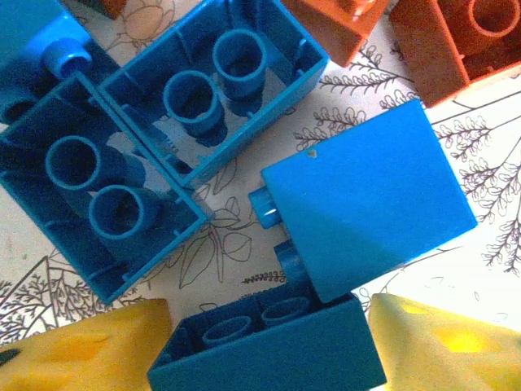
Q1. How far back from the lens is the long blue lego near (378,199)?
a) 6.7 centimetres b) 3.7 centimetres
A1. a)

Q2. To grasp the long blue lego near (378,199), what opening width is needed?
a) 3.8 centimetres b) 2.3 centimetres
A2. a)

